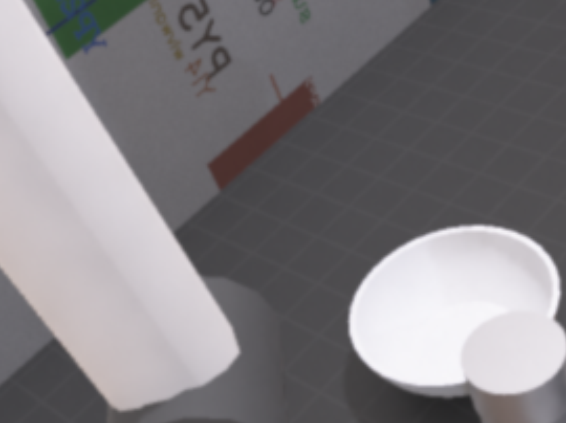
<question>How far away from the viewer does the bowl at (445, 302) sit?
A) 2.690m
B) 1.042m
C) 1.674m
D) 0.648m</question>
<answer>D</answer>
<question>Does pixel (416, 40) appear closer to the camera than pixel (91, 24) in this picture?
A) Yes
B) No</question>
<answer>B</answer>
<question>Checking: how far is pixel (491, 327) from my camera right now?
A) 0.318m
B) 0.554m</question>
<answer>A</answer>
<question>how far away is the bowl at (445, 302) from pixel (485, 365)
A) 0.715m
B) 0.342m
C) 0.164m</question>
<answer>B</answer>
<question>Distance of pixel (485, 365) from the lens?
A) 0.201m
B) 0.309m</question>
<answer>B</answer>
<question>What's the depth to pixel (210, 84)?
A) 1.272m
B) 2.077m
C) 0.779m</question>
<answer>C</answer>
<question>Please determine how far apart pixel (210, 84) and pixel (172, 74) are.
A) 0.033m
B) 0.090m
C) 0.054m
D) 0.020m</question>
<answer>A</answer>
